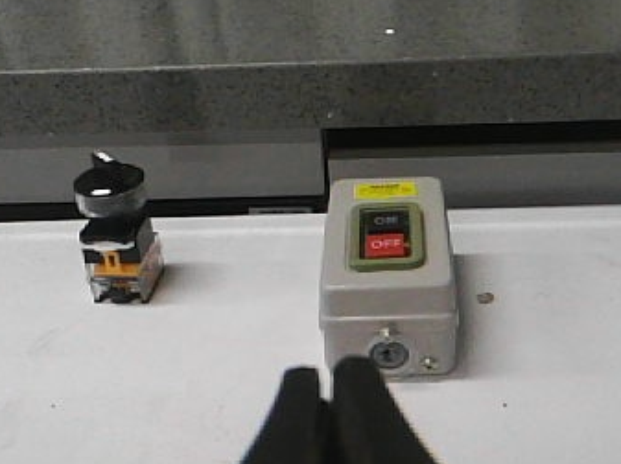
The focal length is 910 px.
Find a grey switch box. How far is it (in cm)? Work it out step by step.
Location: (389, 284)
Endpoints: (322, 280), (454, 276)
Size in the image = √((454 - 322)² + (280 - 276)²) = 132 px
Real size ≈ 5.5 cm
Distance from the camera = focal length · real size / size in the image = 910 · 5.5 / 132 = 37.9 cm
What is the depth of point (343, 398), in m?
0.100
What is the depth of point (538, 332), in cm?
42.1
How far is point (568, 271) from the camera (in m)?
0.463
